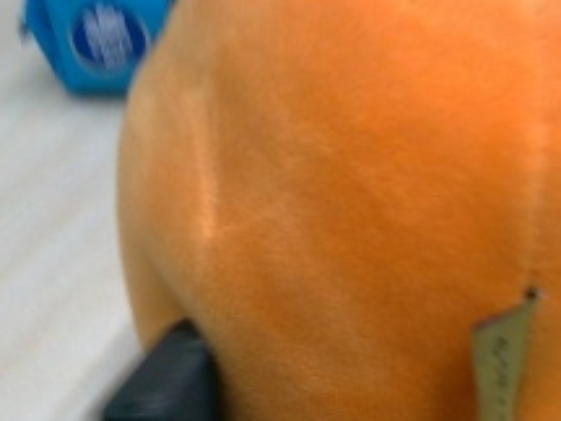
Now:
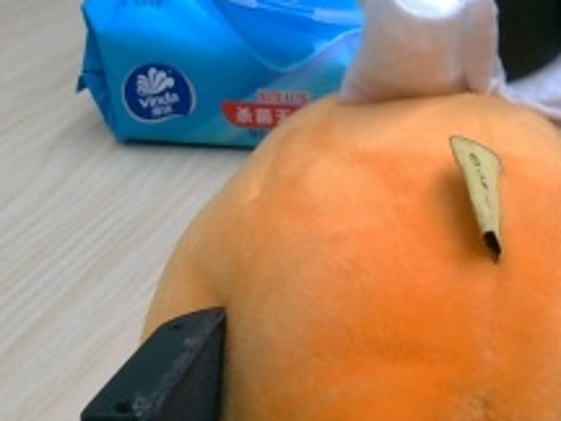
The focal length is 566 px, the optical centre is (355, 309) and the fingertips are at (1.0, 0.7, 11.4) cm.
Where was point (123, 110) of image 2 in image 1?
[72, 57]
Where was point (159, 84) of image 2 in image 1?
[109, 26]
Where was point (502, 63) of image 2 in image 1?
out of view
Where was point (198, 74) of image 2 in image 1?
[151, 13]
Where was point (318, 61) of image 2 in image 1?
out of view
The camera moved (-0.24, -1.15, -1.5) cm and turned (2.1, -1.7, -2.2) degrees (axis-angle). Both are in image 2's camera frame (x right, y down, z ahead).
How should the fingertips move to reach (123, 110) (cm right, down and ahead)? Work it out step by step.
In image 1: (72, 57)
Lens distortion: small
Without the rotation = (72, 57) rotated by (-2.1, 1.7, 2.2) degrees = (106, 75)
Parallax in y = 75 - 110 = -35 px
Pixels from centre = 75 - 309 = -234 px
Depth = (focal length · move down - pixels from centre · move ahead) / parallax = (566 · (-1.15) - (-234) · (-1.5)) / (-35) = (-650.9 - 351) / (-35) = -1001.9 / (-35) = 28.6 cm
Right of the camera ≈ -11.8 cm
Down from the camera ≈ -10.2 cm
From the fingertips = (right, down, depth) - fingertips = (-11.8, -10.2, 28.6) - (1.0, 0.7, 11.4) = (-12.8, -10.9, 17.2) cm
Is that point where the fingertips would close? no
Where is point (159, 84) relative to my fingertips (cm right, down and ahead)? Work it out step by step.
In image 1: (109, 26)
Lens distortion: small
Without the rotation = (109, 26) rotated by (-2.1, 1.7, 2.2) degrees = (143, 46)
Parallax in y = 46 - 84 = -38 px
Pixels from centre = 46 - 309 = -263 px
Depth = (focal length · move down - pixels from centre · move ahead) / parallax = (566 · (-1.15) - (-263) · (-1.5)) / (-38) = (-650.9 - 394.5) / (-38) = -1045.4 / (-38) = 27.5 cm
Right of the camera ≈ -9.6 cm
Down from the camera ≈ -11.0 cm
From the fingertips = (right, down, depth) - fingertips = (-9.6, -11.0, 27.5) - (1.0, 0.7, 11.4) = (-10.6, -11.7, 16.1) cm
Is that point where the fingertips would close? no
